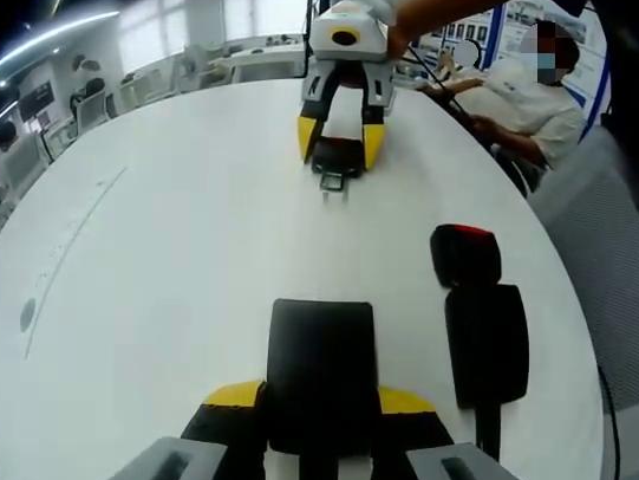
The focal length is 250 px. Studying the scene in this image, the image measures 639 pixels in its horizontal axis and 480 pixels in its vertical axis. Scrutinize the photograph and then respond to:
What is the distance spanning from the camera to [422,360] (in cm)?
12.5

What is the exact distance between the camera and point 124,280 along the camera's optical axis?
0.154 metres

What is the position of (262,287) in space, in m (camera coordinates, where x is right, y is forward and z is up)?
(-0.036, 0.156, -0.030)

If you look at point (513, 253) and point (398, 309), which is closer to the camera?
point (398, 309)

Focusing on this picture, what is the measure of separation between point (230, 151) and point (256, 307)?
0.721ft

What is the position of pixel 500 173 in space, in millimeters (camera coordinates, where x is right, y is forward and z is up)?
(275, 304, 112)

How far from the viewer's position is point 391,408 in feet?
0.255

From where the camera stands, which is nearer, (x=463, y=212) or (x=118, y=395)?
(x=118, y=395)

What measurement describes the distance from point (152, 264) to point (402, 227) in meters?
0.204

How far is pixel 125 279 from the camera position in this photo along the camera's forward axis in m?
0.154

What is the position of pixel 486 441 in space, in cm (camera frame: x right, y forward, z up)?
(9.3, 8.0, -10.4)

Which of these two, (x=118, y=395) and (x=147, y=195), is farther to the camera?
(x=147, y=195)

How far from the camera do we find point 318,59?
23.4 centimetres

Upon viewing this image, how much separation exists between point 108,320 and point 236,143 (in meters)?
0.258

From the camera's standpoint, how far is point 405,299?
154 millimetres

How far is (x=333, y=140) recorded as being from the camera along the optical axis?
9.75 inches

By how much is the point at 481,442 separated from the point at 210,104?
0.657 meters

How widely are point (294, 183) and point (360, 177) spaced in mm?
67

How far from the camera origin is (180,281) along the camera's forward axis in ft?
0.512

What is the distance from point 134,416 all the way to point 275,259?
14.3 cm

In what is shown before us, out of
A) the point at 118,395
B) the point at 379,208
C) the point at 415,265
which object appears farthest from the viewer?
the point at 379,208

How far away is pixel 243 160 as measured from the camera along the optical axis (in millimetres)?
270

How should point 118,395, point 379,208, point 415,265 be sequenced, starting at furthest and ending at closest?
point 379,208
point 415,265
point 118,395
